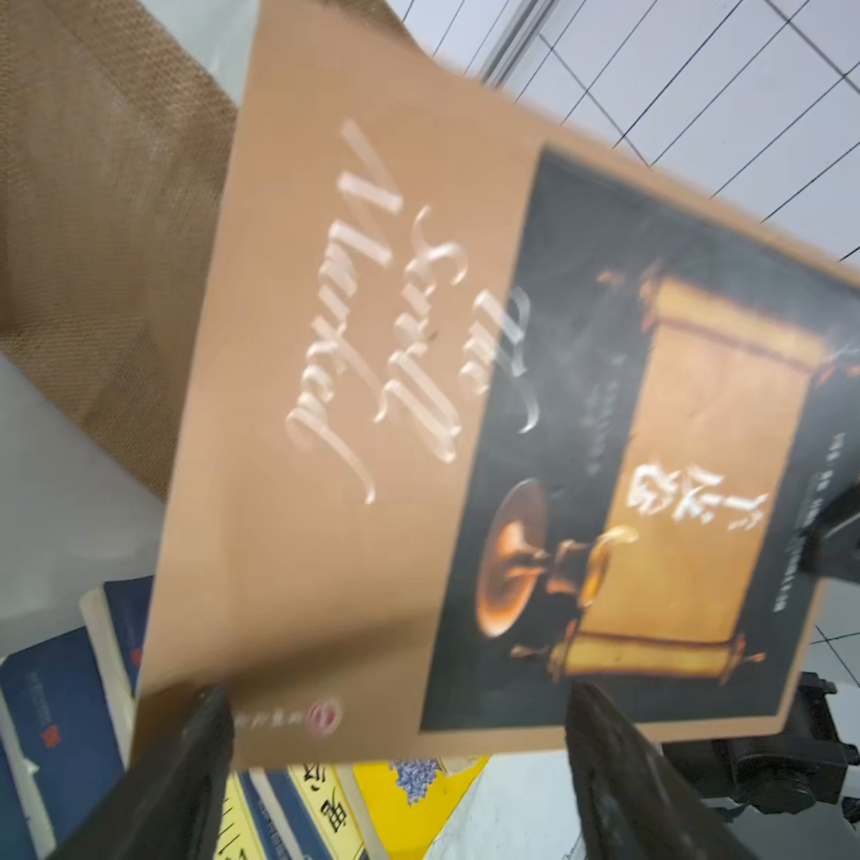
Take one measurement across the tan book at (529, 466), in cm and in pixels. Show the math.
Real size ≈ 14.0 cm
Opposite edges: (472, 753), (594, 143)
Apparent size = sqrt((594 - 472)^2 + (753 - 143)^2) = 622 px
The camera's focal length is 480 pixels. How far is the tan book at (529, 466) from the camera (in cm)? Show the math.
Distance = focal length * real size / apparent size = 480 * 14.0 / 622 = 10.8 cm
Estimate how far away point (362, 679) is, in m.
0.111
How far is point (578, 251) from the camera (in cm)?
10.8
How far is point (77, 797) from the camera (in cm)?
20.2
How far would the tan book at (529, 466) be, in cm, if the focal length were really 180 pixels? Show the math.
Distance = focal length * real size / apparent size = 180 * 14.0 / 622 = 4.1 cm
